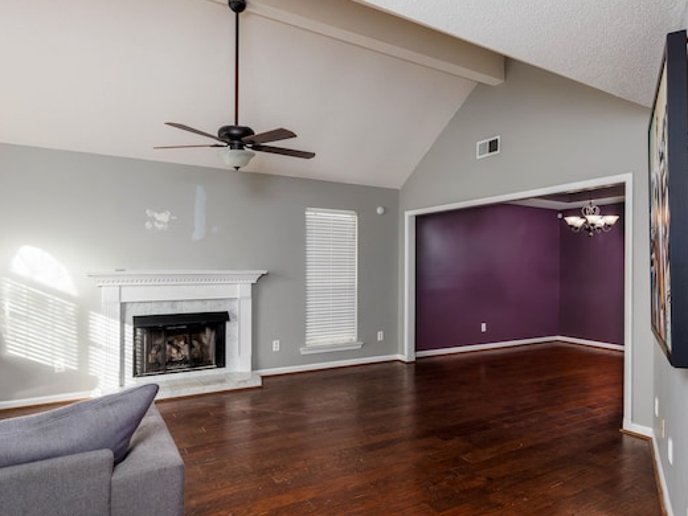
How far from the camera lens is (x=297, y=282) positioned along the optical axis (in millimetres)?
6124

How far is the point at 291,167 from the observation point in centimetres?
588

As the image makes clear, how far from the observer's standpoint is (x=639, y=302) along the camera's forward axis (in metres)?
3.73

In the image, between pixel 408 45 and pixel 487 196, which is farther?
pixel 487 196

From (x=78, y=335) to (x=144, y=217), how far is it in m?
1.40

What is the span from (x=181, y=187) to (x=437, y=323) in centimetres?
415

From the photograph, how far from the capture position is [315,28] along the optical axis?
12.7 ft

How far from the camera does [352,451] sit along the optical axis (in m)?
3.48

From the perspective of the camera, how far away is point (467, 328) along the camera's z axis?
745cm

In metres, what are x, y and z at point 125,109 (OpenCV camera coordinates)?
(-2.11, -1.44, 4.61)

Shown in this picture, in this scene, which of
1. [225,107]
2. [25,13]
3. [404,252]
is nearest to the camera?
[25,13]

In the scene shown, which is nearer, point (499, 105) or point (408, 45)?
point (408, 45)

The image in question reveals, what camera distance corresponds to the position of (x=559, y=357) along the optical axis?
22.5 ft

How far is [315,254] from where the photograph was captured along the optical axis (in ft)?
20.5

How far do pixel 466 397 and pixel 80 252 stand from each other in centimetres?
433

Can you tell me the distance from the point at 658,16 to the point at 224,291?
4.81 meters

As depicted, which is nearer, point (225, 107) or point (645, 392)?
point (645, 392)

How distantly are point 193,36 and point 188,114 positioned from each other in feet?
3.03

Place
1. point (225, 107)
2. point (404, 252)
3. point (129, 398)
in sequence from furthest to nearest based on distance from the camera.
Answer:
point (404, 252), point (225, 107), point (129, 398)

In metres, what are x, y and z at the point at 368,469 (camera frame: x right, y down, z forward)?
(0.17, 1.46, 3.17)

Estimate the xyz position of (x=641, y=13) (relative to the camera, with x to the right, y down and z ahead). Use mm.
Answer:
(1282, -1052, 1959)

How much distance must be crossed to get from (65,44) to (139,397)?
3.49 meters

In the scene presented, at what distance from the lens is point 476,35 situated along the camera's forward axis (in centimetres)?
225
